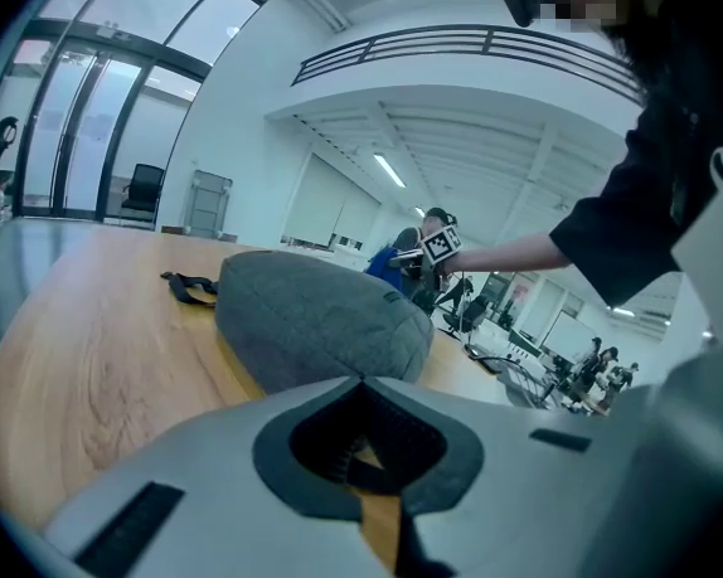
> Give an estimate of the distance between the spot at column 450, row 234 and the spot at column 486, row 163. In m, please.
2.74
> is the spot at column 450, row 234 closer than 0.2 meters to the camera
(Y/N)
N
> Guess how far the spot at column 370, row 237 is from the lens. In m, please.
6.10
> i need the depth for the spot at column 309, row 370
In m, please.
0.15
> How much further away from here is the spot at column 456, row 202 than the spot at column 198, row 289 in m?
3.57
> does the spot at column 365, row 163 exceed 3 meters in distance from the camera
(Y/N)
Y
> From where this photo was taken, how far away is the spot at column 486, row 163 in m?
2.04
